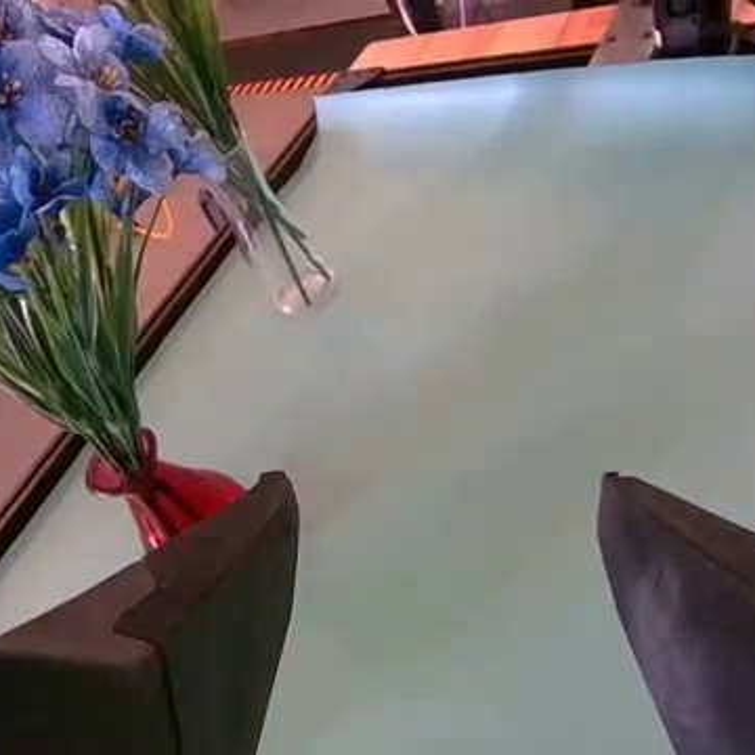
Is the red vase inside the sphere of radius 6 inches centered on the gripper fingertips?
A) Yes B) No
B
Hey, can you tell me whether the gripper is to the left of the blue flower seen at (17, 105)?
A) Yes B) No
B
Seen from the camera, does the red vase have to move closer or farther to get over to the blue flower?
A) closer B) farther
A
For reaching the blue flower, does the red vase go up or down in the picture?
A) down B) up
B
